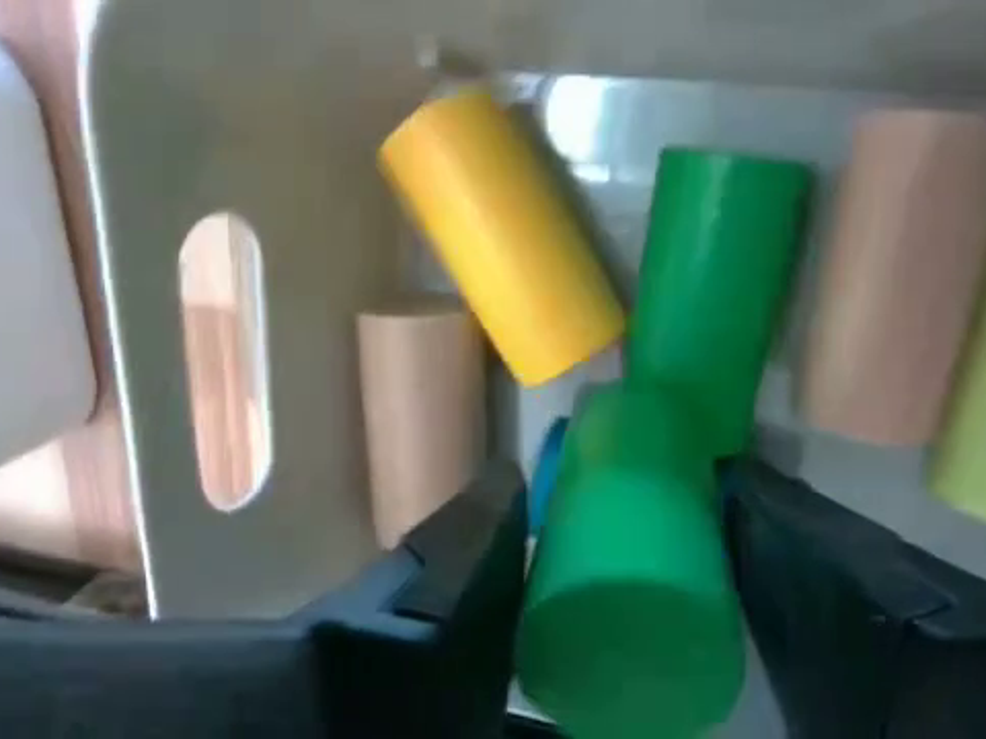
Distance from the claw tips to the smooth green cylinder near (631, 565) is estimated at 1.3 inches.
